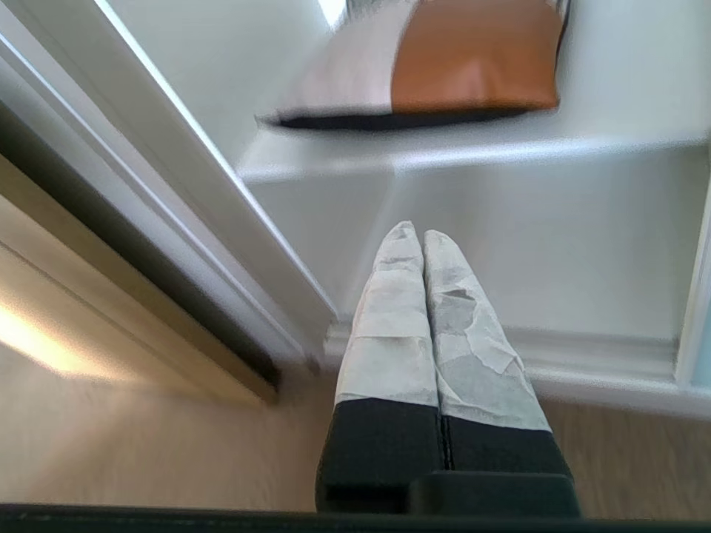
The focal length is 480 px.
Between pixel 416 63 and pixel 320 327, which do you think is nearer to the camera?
pixel 416 63

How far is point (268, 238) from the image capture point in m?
0.937

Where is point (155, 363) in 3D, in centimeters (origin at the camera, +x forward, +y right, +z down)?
(111.7, -46.0, 22.6)

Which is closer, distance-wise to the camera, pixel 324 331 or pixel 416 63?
pixel 416 63

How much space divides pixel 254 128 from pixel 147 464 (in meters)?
0.900

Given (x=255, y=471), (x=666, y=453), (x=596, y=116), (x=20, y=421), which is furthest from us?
(x=20, y=421)

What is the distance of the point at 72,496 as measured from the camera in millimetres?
1260

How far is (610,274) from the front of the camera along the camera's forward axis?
930 millimetres

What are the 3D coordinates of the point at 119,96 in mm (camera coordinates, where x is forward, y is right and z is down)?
(658, -320, -231)

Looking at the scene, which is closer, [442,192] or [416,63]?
[416,63]

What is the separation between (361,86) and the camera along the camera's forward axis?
61.7 centimetres

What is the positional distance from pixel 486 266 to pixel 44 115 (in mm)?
847

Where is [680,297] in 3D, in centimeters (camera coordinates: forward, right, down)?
(83.8, 59.2, 5.8)

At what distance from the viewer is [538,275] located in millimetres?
997

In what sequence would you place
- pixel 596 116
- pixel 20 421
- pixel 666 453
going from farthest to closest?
pixel 20 421, pixel 666 453, pixel 596 116

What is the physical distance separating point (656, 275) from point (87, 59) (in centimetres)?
100.4

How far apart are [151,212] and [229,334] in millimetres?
391

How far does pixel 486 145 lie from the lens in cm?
60.2

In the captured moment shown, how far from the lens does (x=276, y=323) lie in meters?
1.012

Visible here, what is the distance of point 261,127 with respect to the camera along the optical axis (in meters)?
0.858

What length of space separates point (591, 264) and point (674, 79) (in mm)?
493

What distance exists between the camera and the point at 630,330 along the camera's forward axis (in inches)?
33.47

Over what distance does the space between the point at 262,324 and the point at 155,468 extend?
0.511 metres
